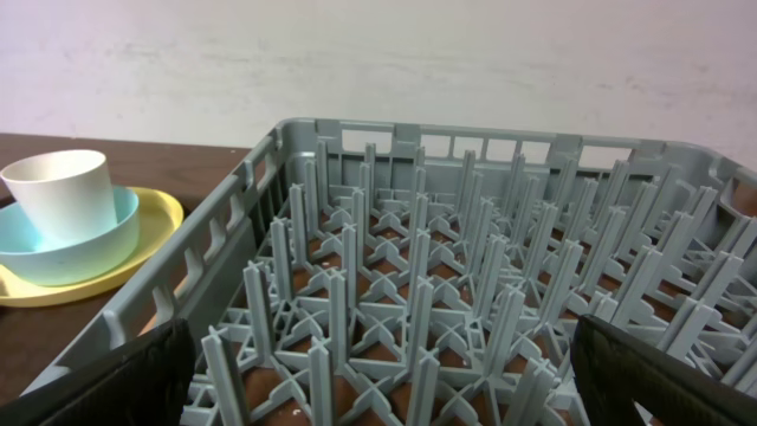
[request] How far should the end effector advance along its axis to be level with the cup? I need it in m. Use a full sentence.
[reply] The forward offset of the cup from the gripper's fingertips along the tool axis is 0.215 meters.
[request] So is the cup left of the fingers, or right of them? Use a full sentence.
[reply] To grasp the cup, the jaws have to slide left.
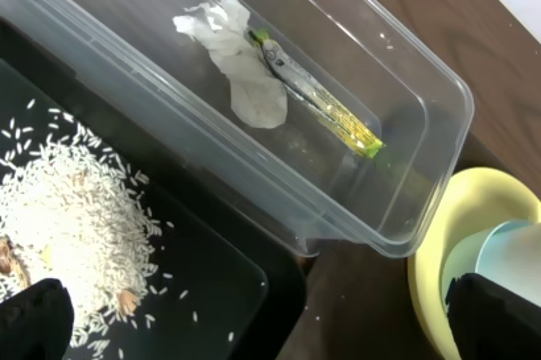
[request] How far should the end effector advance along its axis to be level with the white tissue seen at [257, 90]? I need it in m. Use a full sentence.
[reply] The forward offset of the white tissue from the gripper's fingertips along the tool axis is 0.217 meters.
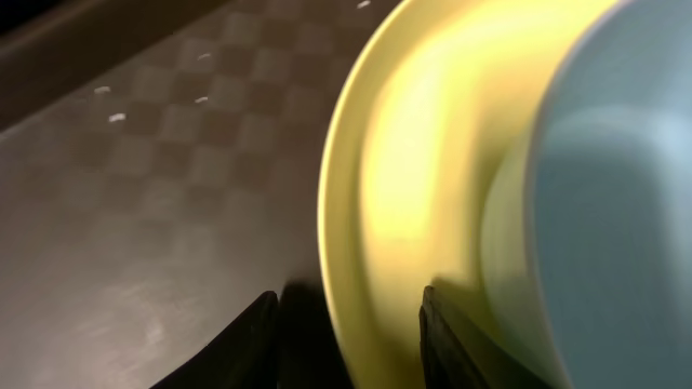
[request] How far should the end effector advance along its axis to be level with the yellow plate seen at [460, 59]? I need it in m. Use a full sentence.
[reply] The forward offset of the yellow plate from the gripper's fingertips along the tool axis is 0.045 meters.
